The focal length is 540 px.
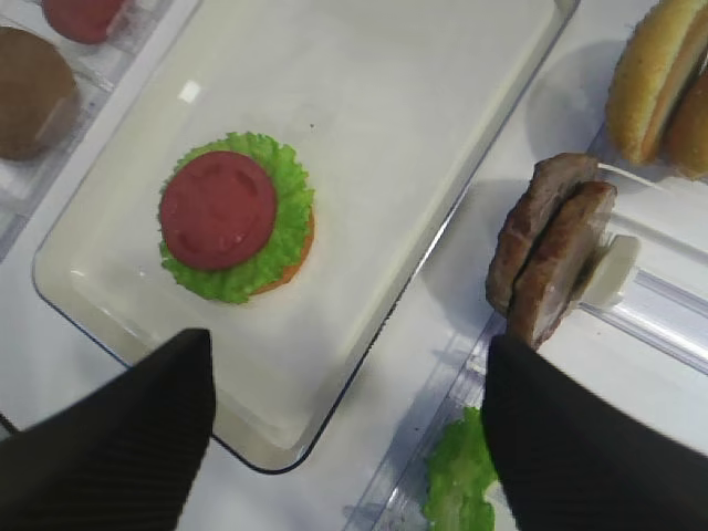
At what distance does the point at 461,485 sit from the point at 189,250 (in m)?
0.220

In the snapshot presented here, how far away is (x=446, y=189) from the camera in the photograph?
349 mm

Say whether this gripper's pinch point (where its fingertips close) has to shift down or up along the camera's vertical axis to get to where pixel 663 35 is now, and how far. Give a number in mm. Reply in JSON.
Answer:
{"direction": "up", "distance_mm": 119}

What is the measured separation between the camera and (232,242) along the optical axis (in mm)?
351

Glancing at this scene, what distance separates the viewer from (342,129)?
1.242ft

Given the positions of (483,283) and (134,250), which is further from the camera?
(134,250)

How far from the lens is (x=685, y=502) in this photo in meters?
0.056

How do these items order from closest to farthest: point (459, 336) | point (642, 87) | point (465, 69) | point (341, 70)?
point (642, 87)
point (459, 336)
point (465, 69)
point (341, 70)

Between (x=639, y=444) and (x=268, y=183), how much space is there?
303 mm

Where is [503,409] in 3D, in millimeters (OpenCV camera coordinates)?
(29, 32, 108)

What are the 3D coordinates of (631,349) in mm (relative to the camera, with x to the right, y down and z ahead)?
(152, 56, 302)

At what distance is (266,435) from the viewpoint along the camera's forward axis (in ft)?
1.132

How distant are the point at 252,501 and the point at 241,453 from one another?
0.030 m

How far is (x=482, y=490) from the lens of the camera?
22.6cm

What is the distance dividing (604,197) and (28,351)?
1.345 ft

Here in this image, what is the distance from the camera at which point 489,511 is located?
8.52 inches

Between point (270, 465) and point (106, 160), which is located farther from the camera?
point (106, 160)

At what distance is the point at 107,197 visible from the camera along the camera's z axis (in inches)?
16.33

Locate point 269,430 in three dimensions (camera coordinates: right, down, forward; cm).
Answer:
(-5.6, 11.6, 34.5)

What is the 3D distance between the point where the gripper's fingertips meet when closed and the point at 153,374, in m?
0.045

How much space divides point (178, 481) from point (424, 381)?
0.795 feet

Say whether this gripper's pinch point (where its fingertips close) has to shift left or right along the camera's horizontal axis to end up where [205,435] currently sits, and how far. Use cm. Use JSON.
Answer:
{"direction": "left", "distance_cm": 3.2}

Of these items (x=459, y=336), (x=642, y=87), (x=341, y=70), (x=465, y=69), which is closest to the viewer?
(x=642, y=87)

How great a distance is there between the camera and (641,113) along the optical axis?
250 mm

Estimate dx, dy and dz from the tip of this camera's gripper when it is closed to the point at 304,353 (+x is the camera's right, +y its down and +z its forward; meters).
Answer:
(-0.034, 0.043, 0.228)

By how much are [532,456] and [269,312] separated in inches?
11.10
